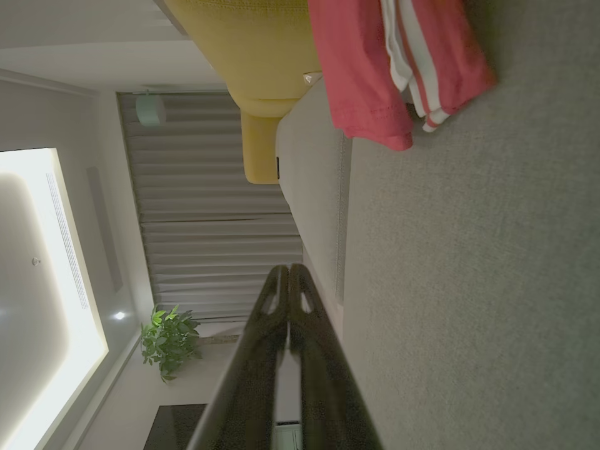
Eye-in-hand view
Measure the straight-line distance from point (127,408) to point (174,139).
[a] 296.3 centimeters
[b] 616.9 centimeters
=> a
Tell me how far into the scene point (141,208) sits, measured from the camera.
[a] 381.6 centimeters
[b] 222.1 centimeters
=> a
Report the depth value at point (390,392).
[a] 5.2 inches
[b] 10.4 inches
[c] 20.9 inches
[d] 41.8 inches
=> b
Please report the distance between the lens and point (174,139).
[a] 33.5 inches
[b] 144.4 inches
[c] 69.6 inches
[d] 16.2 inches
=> b
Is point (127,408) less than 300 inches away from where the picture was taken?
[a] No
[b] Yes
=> b
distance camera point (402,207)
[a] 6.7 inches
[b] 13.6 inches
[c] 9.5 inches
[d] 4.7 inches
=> c
